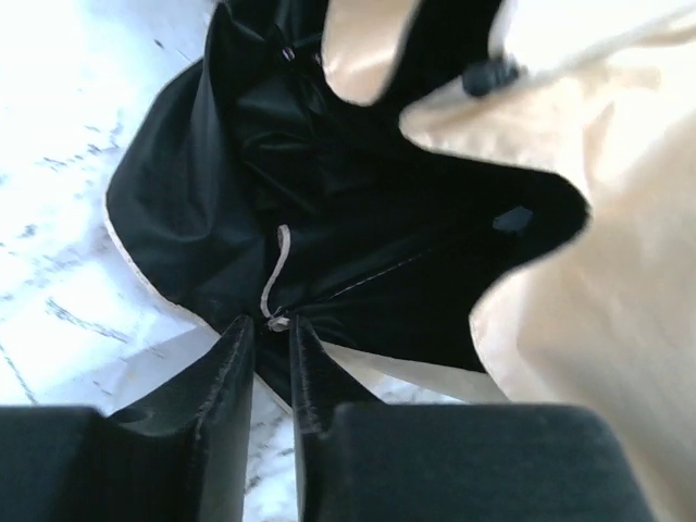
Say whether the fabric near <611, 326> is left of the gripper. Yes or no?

No

